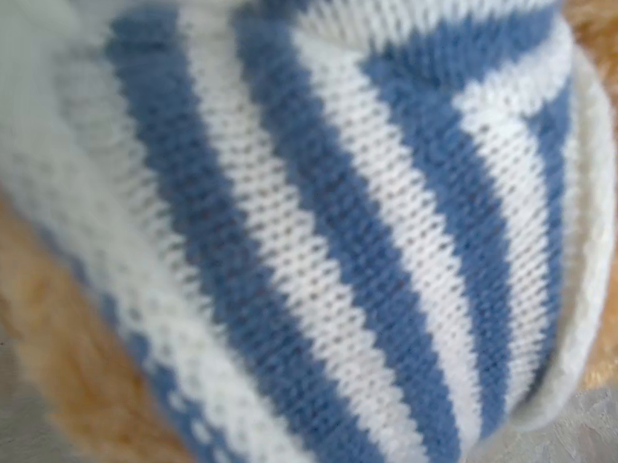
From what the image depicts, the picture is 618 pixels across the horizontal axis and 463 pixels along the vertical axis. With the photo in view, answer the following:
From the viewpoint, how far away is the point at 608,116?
2.53 inches

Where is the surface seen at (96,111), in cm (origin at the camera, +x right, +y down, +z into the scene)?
(-2.2, -1.1, 5.1)

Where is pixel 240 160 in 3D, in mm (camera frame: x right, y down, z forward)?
(-7, -7, 49)

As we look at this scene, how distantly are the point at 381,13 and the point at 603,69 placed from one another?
0.174 feet

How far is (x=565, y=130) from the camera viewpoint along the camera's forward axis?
0.190 ft

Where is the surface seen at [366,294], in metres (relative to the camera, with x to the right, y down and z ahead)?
(0.007, 0.007, 0.048)

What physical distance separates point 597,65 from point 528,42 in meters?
0.034

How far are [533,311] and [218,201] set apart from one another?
0.048m

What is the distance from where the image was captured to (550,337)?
6.1 cm

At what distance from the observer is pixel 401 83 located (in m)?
0.050

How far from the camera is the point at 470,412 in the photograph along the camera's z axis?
0.057 meters

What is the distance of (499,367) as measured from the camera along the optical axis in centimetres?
5.7

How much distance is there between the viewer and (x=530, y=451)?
0.292 m

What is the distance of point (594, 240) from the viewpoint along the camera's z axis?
0.059 m

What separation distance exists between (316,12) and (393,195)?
0.069 feet

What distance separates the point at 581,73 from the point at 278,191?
0.176 ft

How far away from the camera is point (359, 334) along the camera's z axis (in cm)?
4.8

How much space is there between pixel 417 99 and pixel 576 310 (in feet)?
0.136
